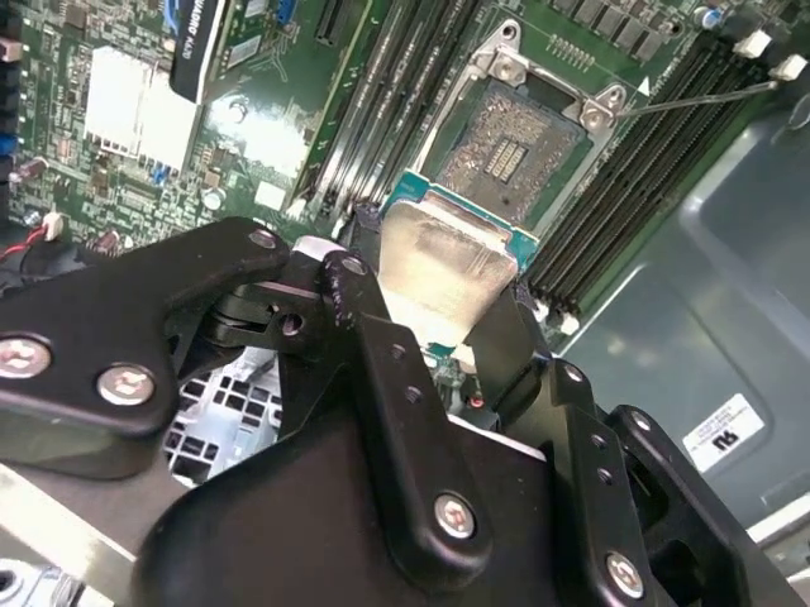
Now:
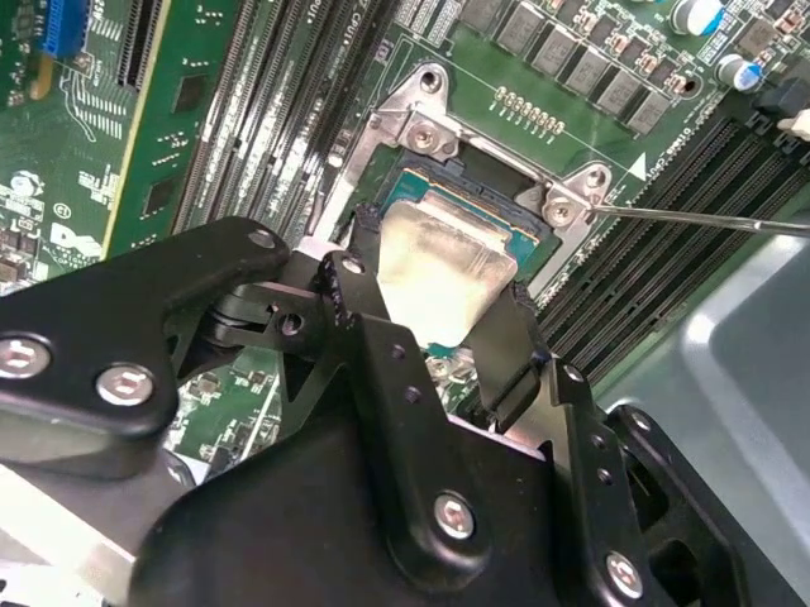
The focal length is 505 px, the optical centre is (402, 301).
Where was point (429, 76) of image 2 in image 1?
[508, 29]
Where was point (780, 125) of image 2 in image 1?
[733, 50]
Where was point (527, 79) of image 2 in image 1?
[570, 28]
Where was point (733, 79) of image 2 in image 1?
[702, 21]
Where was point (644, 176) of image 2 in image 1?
[648, 93]
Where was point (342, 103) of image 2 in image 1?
[452, 49]
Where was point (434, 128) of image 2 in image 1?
[512, 62]
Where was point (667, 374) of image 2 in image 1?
[670, 240]
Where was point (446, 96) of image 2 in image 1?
[518, 42]
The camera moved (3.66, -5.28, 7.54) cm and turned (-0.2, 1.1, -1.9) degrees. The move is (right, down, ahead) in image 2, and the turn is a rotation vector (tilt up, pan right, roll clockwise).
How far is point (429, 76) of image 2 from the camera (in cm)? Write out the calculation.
Match in image 1: (508, 29)
Lens distortion: small
With the camera's turn undone = (508, 29) rotated by (0.2, -1.1, 1.9) degrees = (507, 31)
Parallax in x = 507 - 429 = 78 px
Pixels from centre = 507 - 402 = 105 px
Depth = (focal length · move right - pixels from centre · move ahead) / parallax = (505 · 3.66 - 105 · 7.54) / 78 = (1848.3 - 791.7) / 78 = 1056.6 / 78 = 13.5 cm
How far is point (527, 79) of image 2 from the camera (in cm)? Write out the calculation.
Match in image 1: (570, 28)
Lens distortion: small
With the camera's turn undone = (570, 28) rotated by (0.2, -1.1, 1.9) degrees = (569, 33)
Parallax in y = 33 - 79 = -46 px
Pixels from centre = 33 - 301 = -268 px
Depth = (focal length · move down - pixels from centre · move ahead) / parallax = (505 · (-5.28) - (-268) · 7.54) / (-46) = (-2666.4 - (-2020.72)) / (-46) = -645.68 / (-46) = 14.0 cm
